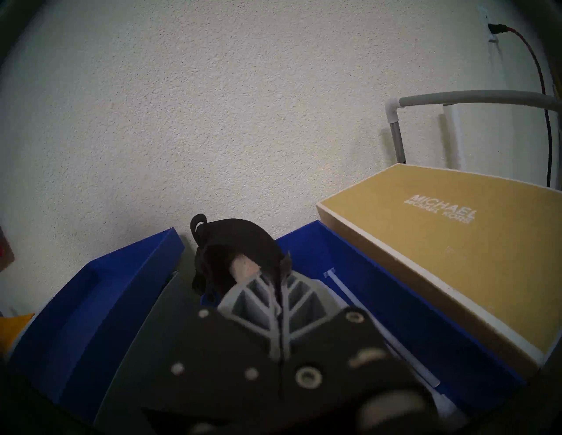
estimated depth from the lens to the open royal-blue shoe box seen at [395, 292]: 14.6 cm
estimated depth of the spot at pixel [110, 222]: 29.2 cm
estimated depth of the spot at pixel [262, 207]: 33.8 cm
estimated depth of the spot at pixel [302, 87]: 29.6 cm
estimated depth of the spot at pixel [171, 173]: 29.3 cm
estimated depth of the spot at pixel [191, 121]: 27.8 cm
